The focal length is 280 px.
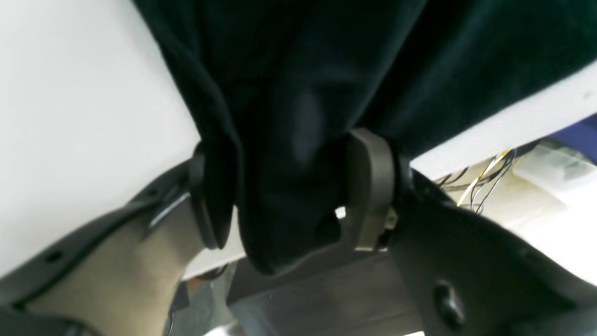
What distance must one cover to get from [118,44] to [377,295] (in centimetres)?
53.5

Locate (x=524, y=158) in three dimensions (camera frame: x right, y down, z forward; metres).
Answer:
(0.675, -0.029, 0.817)

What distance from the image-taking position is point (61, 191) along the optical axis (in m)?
0.126

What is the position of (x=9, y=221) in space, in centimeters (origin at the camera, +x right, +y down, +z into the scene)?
(-14.7, 2.7, 13.7)

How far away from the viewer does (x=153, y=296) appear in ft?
0.236

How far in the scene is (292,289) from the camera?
19.84 inches

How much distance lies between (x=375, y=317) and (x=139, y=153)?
541 mm

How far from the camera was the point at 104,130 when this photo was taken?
11.1cm

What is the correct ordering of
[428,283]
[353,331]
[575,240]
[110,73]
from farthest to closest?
[575,240] > [353,331] > [110,73] > [428,283]

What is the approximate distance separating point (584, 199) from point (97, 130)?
3.661ft

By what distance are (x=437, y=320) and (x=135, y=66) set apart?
0.126 meters

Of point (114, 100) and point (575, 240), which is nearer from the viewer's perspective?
point (114, 100)

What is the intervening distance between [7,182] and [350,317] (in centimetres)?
53.8

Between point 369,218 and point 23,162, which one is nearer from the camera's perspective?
point 369,218

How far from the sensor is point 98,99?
4.14 inches

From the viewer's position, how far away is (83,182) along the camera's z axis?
12.2cm

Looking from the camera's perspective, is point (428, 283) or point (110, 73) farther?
point (110, 73)

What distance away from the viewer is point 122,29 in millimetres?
94

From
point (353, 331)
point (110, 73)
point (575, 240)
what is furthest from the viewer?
point (575, 240)

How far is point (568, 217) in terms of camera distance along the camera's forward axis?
0.798 metres

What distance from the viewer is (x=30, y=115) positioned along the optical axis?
0.109 m

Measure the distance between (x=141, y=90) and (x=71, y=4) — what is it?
0.110ft

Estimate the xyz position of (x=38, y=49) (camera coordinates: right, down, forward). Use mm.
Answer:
(-95, -43, 98)
